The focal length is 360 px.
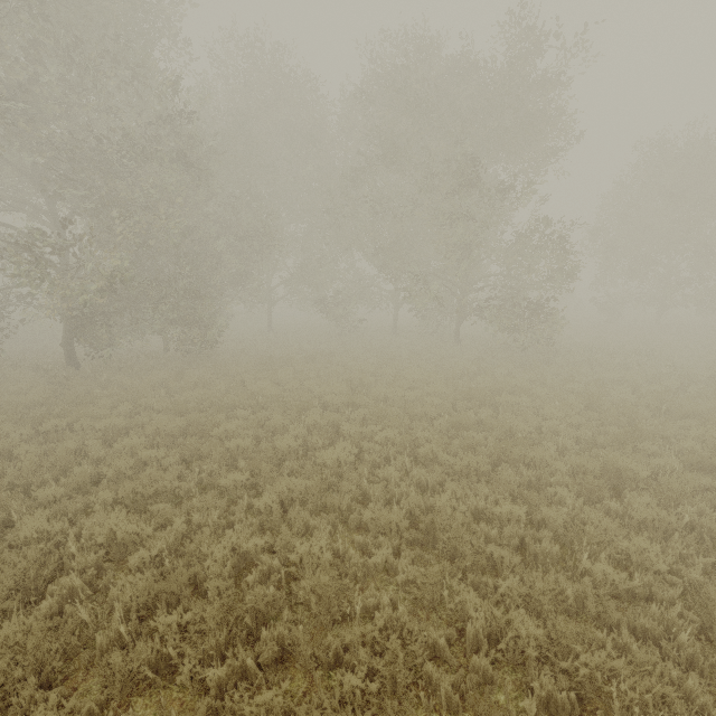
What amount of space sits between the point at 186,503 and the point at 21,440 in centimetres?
630

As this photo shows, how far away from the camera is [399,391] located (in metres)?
11.8

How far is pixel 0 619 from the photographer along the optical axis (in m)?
4.20

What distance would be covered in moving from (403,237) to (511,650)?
769 inches

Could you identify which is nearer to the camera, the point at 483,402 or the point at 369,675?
the point at 369,675

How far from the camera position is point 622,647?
3881 mm

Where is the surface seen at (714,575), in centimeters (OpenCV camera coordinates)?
(481, 294, 483)

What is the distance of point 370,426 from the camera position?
9094 mm

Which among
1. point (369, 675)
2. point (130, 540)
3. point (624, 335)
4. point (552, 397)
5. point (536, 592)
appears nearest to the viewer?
point (369, 675)

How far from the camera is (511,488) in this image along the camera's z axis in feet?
21.9

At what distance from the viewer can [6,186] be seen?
1673cm

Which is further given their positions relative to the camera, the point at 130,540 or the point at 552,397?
the point at 552,397

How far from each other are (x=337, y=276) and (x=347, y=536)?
67.9 ft

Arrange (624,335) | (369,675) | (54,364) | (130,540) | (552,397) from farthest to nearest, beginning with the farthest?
(624,335), (54,364), (552,397), (130,540), (369,675)

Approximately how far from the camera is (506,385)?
12.1 m

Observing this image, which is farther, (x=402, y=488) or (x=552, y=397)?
(x=552, y=397)

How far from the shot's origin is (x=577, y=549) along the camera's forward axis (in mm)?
5070

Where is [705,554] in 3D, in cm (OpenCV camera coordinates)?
(498, 282, 514)

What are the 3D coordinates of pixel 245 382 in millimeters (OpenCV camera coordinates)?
(-4390, 939, 13977)

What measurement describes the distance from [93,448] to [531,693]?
9759mm

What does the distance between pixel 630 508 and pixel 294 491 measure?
577cm

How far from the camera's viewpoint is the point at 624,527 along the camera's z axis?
5785 millimetres

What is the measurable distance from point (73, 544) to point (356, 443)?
5334 mm
